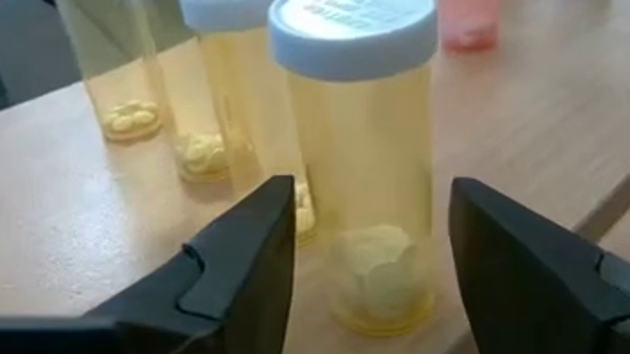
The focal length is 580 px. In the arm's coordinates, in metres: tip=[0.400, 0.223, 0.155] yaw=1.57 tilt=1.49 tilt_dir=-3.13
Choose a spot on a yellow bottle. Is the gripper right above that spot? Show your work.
Yellow bottle: at (359, 143)
Going straight down, the gripper lands at: (383, 205)
Error right in the image ≈ -0.003 m
Error up in the image ≈ -0.013 m, ignoring height (the point only appears above the landing spot because of the viewpoint)
Image right, in the arm's axes = (cos(yaw), sin(yaw)) = (cos(1.57), sin(1.57)) = (0.001, 1.000)
Image up, in the arm's axes = (-sin(yaw), cos(yaw)) = (-1.000, 0.001)
Move = error right * image right + error up * image up = -0.003 * (0.001, 1.000) + (-0.013) * (-1.000, 0.001) = (0.013, -0.003) m
New position = tip + move = (0.400, 0.223) + (0.013, -0.003) = (0.413, 0.220) m
Distance to move = sqrt(0.013^2 + (-0.003)^2) = 0.013 m
Lined up (within 0.02 m)? 0.013 < 0.02, so yes
